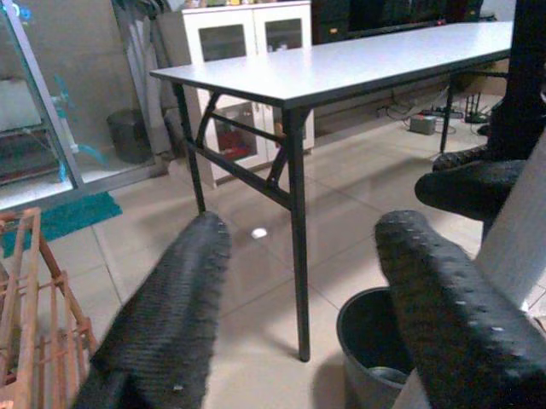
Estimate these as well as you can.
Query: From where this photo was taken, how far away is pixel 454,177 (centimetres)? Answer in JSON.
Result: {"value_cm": 17}
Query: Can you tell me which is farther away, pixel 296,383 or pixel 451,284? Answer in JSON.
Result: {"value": "pixel 296,383"}
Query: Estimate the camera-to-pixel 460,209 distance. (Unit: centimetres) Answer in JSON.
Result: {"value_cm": 17}
